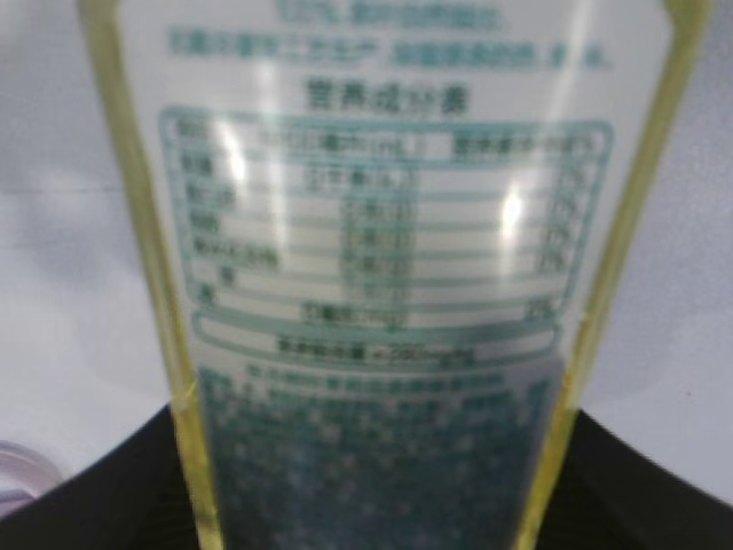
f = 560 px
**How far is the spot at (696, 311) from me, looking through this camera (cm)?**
About 12.8 cm from the camera.

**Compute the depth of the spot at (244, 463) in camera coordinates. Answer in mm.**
64 mm, roughly.

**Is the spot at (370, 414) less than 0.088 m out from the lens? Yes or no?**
Yes

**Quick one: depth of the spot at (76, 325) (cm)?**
Close to 13.0 cm.

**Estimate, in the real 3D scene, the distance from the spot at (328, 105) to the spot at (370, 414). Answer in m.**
Somewhere around 0.031 m.

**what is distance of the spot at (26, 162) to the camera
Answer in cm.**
The camera is 11.0 cm from the spot at (26, 162).

